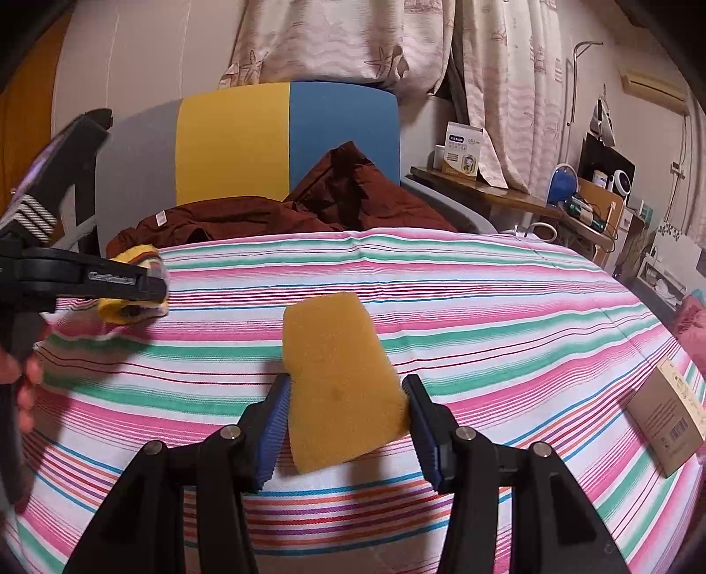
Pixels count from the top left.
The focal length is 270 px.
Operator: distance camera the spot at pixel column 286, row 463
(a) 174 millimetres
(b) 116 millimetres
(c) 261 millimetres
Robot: b
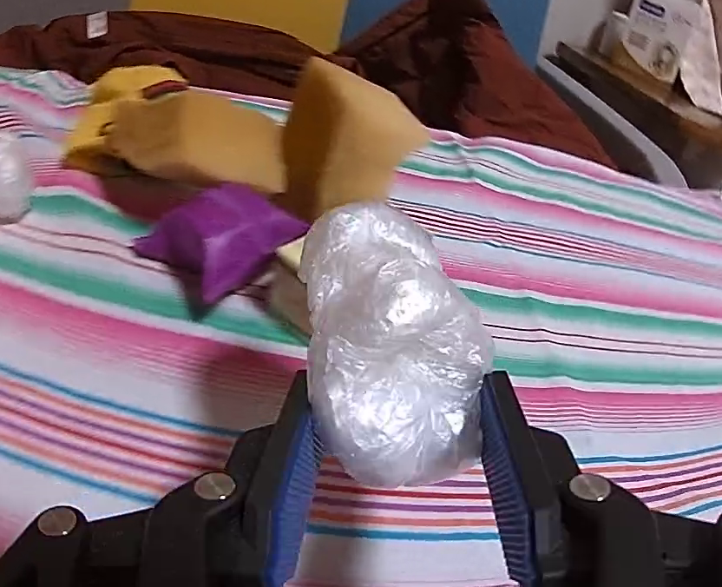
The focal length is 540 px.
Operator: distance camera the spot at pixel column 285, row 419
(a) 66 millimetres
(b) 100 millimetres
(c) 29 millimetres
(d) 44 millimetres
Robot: b
